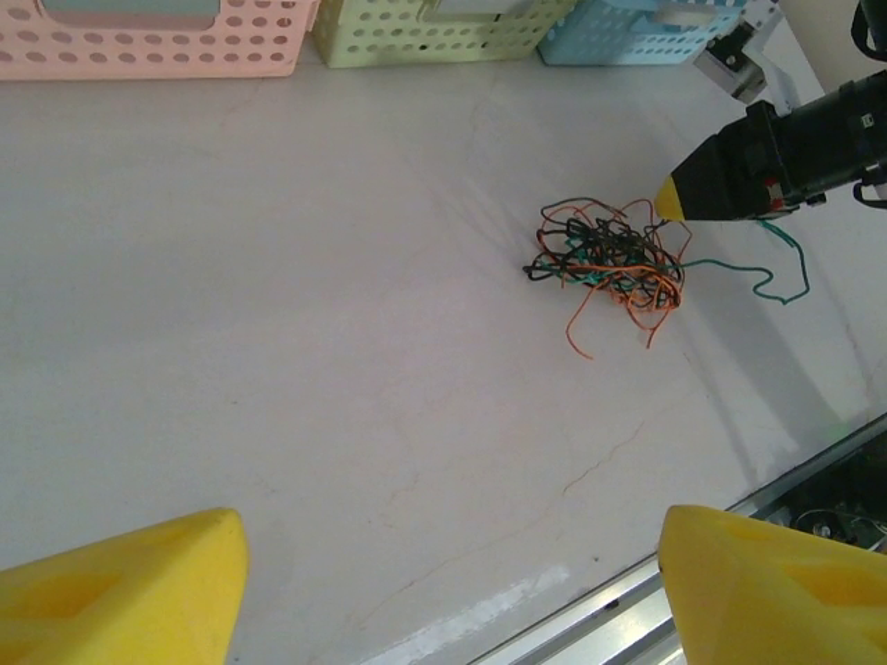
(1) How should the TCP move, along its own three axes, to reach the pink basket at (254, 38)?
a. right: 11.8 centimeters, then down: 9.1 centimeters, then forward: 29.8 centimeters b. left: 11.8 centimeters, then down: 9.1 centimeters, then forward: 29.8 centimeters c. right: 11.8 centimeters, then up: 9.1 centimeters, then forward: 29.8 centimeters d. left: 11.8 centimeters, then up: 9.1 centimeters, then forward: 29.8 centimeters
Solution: d. left: 11.8 centimeters, then up: 9.1 centimeters, then forward: 29.8 centimeters
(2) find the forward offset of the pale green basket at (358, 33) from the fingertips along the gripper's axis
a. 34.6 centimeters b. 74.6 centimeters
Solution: a. 34.6 centimeters
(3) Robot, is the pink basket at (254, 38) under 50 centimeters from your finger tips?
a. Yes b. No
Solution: a. Yes
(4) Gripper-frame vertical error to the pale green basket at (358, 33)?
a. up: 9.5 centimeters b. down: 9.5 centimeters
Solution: a. up: 9.5 centimeters
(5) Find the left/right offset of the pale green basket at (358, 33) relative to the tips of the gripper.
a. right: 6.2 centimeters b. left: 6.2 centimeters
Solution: b. left: 6.2 centimeters
